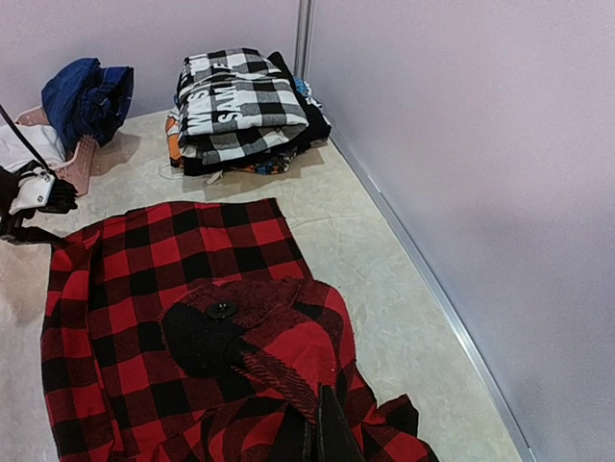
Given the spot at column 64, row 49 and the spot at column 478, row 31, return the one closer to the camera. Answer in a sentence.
Depth-wise, of the spot at column 64, row 49 and the spot at column 478, row 31, the nearer is the spot at column 478, row 31.
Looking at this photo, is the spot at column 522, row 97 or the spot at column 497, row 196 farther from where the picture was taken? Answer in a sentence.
Of the pair the spot at column 522, row 97 and the spot at column 497, row 196, the one farther out is the spot at column 497, row 196.
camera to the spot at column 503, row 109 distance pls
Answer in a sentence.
Looking through the camera, the spot at column 503, row 109 is about 0.291 meters away.
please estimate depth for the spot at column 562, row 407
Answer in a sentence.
The spot at column 562, row 407 sits 0.256 meters from the camera.
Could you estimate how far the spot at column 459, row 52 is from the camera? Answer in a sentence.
The camera is separated from the spot at column 459, row 52 by 0.322 meters.
